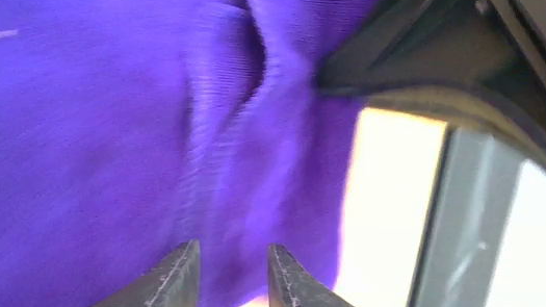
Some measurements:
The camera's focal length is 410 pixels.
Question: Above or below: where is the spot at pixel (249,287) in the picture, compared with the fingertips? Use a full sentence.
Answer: In the picture, the spot at pixel (249,287) is below the fingertips.

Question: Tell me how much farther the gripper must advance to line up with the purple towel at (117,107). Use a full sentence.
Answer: Looking down the gripper's axis, the fingertips are behind the purple towel at (117,107) by 1.5 in.

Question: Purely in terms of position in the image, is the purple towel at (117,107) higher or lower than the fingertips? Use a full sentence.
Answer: The purple towel at (117,107) is higher in the image.

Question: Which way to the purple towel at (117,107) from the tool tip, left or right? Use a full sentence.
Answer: With the gripper as reference, the purple towel at (117,107) sits to the left.

